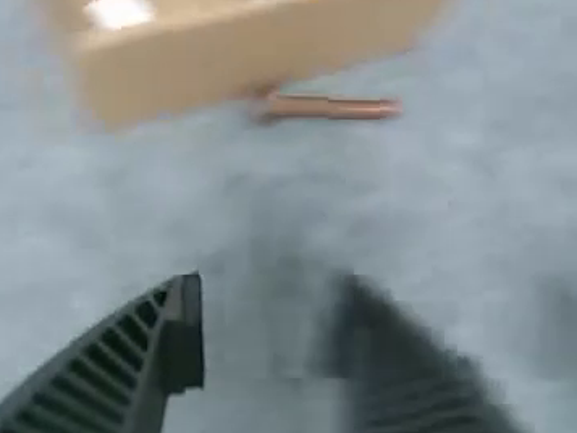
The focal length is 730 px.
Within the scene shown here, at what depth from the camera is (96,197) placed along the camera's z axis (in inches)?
12.37

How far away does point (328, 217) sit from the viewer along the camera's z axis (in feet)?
1.099

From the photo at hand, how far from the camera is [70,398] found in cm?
9.8

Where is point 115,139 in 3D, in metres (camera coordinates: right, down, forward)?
(-0.079, -0.035, 0.329)

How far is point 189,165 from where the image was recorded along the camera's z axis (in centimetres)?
33.2

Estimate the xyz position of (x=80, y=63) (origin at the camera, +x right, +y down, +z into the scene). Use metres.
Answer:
(-0.082, -0.060, 0.279)

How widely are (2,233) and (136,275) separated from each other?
5.8 centimetres

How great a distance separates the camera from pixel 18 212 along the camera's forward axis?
0.996ft

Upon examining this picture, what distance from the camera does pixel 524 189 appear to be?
1.200 ft

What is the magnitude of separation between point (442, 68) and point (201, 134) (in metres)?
0.139

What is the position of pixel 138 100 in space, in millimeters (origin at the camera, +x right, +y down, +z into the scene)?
(-67, -51, 318)

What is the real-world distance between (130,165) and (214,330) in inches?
3.32

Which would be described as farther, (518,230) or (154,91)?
(518,230)

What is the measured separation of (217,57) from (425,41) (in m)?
0.136

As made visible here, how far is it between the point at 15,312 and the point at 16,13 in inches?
6.04

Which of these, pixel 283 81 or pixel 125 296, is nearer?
pixel 125 296

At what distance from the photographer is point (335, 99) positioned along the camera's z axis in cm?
35.5

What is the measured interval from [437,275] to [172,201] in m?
0.123

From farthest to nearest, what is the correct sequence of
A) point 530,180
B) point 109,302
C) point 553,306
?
point 530,180, point 553,306, point 109,302

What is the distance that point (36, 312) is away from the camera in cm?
28.8

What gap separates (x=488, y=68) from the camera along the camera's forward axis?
0.398 m

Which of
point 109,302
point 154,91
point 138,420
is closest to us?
point 138,420

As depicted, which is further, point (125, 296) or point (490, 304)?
point (490, 304)
